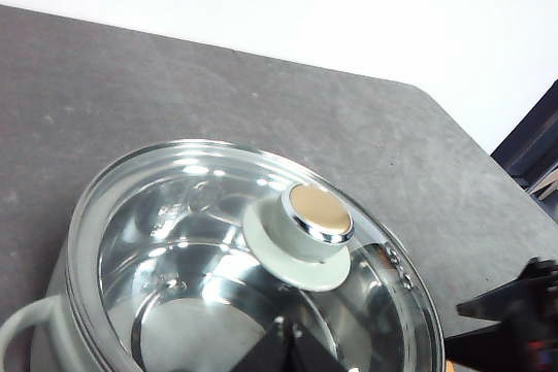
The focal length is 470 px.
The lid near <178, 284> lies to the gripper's left.
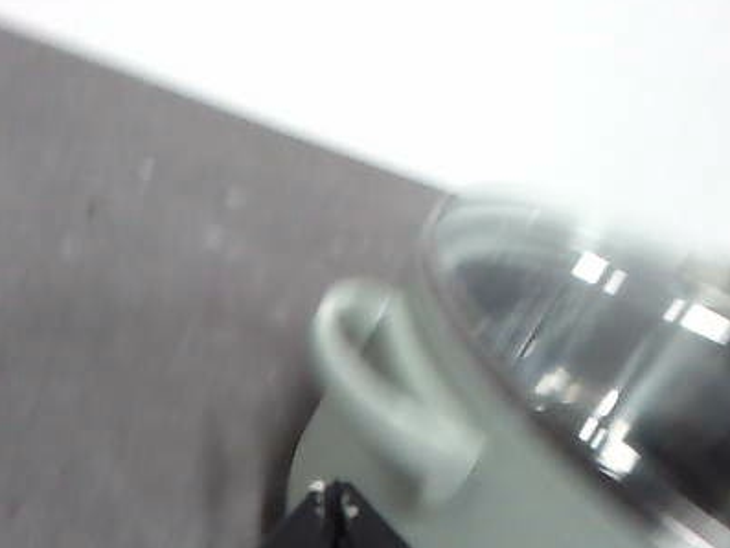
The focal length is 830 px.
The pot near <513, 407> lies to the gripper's right.
